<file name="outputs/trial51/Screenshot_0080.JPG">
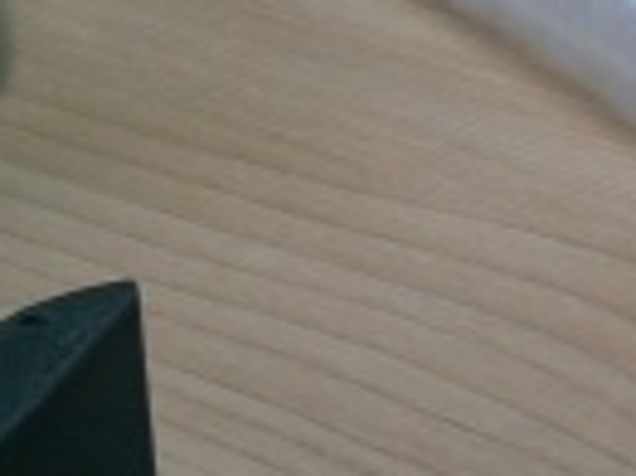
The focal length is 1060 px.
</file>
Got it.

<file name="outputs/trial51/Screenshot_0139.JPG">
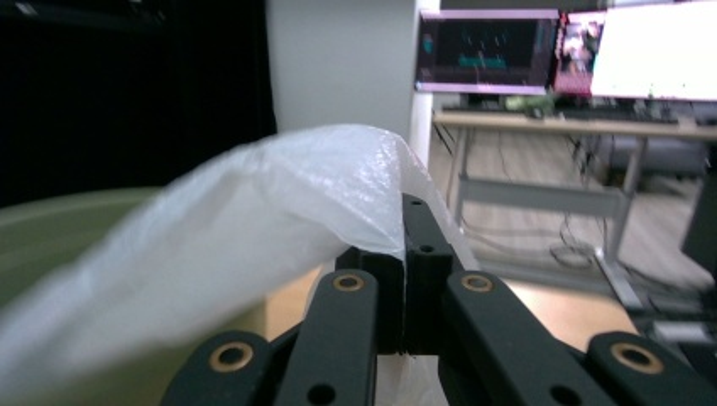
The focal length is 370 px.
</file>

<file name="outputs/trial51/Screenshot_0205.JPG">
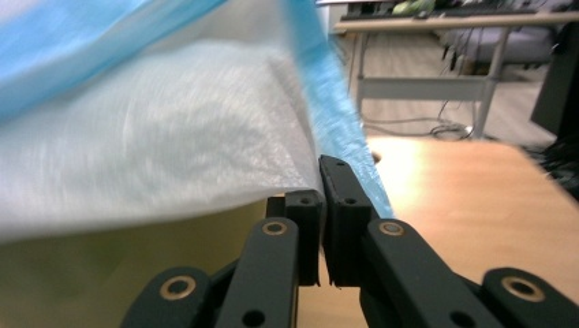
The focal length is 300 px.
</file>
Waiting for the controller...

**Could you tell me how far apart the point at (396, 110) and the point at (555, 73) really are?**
Roughly 0.998m.

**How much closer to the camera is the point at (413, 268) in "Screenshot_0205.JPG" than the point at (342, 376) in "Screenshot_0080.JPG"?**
0.121m.

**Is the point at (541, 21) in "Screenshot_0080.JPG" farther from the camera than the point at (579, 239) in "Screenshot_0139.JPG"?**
Nope.

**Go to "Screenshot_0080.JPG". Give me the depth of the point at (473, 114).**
Roughly 0.236m.

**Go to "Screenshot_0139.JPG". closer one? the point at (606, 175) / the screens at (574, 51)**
The screens at (574, 51).

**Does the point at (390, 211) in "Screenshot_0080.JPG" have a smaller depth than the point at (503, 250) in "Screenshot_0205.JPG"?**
Yep.

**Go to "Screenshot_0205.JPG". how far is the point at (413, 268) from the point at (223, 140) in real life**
Roughly 0.077m.

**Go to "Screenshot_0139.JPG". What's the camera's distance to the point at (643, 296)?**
Roughly 1.565m.

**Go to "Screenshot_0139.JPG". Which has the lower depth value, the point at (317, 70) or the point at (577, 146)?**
The point at (317, 70).

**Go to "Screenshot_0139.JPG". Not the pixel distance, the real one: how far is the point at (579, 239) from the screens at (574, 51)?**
Roughly 1.043m.

